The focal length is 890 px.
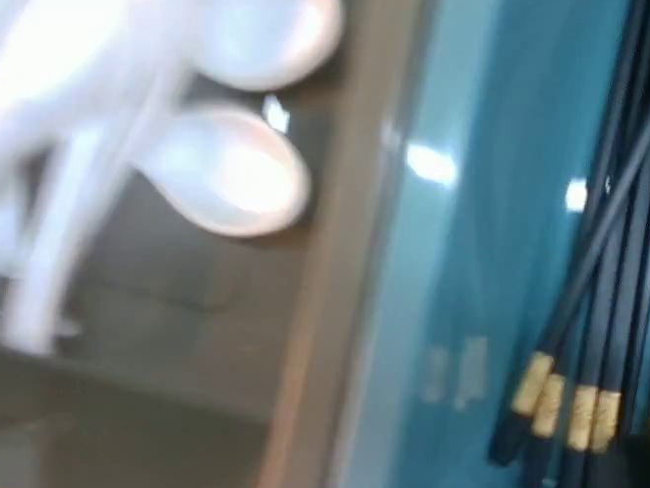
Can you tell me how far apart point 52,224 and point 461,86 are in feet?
0.540

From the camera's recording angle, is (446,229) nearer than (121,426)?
Yes

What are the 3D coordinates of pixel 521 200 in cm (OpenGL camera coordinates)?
(5.4, 1.2, -24.4)

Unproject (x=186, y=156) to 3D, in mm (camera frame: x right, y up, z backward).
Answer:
(-46, 29, -304)

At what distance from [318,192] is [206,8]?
0.068 metres

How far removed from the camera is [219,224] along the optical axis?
0.298 m

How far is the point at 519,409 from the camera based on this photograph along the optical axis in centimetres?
26.9

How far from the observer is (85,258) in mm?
322

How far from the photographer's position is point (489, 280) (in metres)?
0.238

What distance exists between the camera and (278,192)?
28.8 centimetres

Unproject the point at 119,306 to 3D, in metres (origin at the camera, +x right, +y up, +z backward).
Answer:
(-0.071, -0.022, -0.322)

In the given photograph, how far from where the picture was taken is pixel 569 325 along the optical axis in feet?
0.884

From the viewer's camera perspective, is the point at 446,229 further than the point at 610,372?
No

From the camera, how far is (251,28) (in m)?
0.293

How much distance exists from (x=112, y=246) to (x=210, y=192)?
0.147 ft

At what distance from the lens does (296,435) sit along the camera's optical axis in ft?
0.695

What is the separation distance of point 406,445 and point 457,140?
75mm

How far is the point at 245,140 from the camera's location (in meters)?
0.296

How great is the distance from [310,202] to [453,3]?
106mm

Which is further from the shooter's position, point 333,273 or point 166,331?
point 166,331
